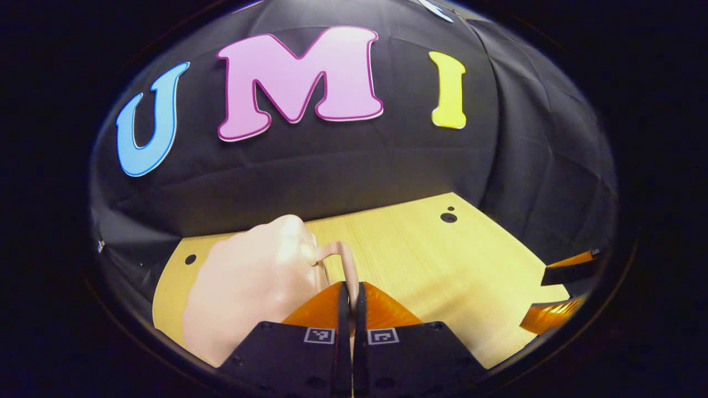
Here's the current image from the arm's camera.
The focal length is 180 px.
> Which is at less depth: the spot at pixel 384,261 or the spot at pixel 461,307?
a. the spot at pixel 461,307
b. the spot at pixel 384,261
a
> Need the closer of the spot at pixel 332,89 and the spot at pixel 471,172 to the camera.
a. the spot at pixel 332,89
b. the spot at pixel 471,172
a
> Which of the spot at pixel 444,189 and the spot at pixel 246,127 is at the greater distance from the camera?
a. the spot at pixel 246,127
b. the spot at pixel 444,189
b
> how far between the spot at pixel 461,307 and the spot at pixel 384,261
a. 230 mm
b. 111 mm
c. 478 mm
a
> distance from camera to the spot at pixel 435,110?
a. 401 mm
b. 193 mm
a
